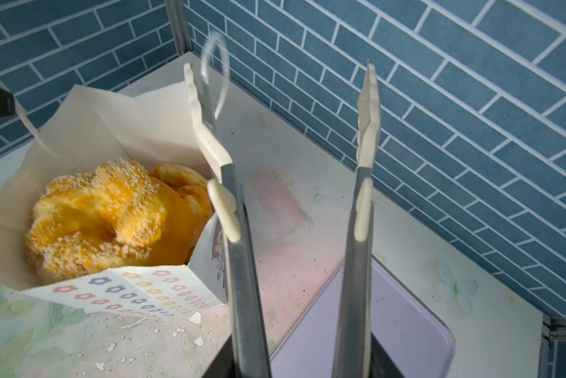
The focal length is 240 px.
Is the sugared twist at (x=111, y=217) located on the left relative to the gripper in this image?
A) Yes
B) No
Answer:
A
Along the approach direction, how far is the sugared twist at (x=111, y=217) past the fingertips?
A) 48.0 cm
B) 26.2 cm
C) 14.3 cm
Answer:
C
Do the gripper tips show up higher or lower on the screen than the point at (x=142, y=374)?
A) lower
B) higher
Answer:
B
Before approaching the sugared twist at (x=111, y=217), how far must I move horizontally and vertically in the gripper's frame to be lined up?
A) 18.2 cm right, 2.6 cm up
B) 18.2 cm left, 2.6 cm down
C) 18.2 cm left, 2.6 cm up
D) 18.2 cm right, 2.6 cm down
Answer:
B
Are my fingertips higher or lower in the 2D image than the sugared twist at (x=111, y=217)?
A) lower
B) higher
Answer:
A
